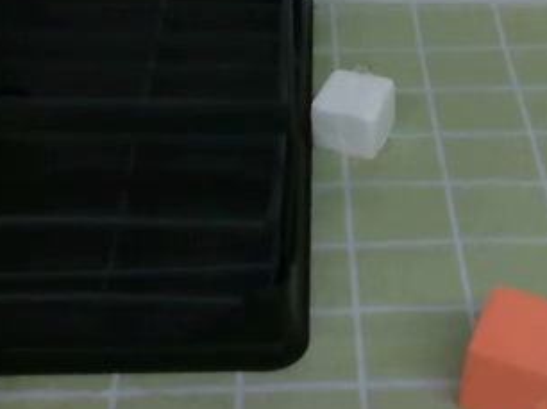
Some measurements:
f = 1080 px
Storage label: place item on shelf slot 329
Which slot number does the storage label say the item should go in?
Slot 329
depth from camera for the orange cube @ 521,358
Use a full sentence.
In camera coordinates, the orange cube @ 521,358 has a depth of 15.8 inches.
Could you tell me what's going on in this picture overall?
A black tray-like object with a raised rim fills much of the left side, resting on a green surface marked with pale grid lines. A small white block sits right beside it, and part of an orange block shows in the lower right corner.
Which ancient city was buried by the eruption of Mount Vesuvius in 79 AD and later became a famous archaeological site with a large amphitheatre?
Pompeii was the ancient Roman city buried by that eruption.
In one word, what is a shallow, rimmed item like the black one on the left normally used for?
Holding
